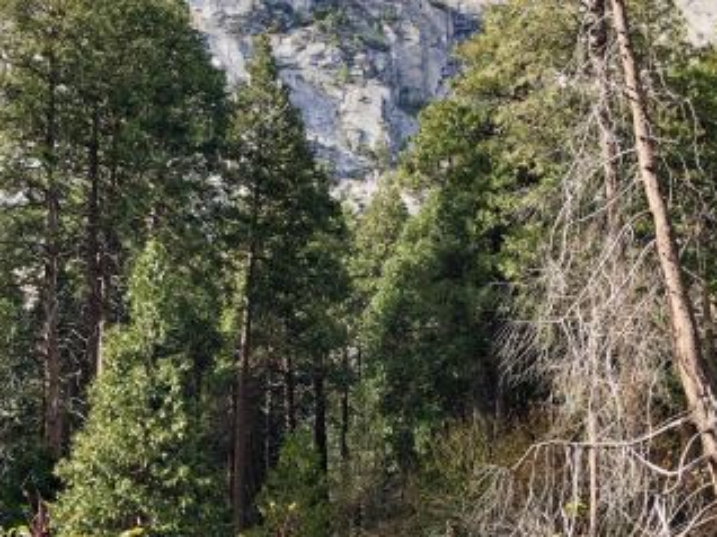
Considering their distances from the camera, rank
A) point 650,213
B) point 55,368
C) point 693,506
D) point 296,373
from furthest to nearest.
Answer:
point 296,373 > point 55,368 > point 693,506 > point 650,213

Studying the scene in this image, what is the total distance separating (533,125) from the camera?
1376 cm

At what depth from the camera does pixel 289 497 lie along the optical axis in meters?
22.7

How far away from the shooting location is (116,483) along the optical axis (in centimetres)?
1797

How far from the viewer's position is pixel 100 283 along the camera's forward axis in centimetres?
2187

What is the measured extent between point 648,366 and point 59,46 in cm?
1688

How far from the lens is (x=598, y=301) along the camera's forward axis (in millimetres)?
6935

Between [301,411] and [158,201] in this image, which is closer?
[158,201]

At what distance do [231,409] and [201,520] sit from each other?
576 inches

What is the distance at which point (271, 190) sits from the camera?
26.9 metres

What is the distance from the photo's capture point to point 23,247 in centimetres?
2040

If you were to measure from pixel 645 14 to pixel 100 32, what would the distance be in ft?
39.8

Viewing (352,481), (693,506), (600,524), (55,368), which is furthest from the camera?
(352,481)

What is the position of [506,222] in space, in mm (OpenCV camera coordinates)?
(3310, -1047, 21619)

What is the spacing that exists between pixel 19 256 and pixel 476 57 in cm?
1120

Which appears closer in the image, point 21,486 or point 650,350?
point 650,350

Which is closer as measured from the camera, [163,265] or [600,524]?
[600,524]

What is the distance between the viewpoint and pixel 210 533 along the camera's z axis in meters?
18.9

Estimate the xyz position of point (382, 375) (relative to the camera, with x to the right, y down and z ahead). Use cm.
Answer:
(65, 303, 2692)

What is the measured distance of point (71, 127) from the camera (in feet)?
70.0

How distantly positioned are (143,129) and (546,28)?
1355cm

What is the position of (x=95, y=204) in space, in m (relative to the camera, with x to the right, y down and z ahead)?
(-5.99, -1.47, 21.30)

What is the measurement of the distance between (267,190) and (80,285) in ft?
21.9
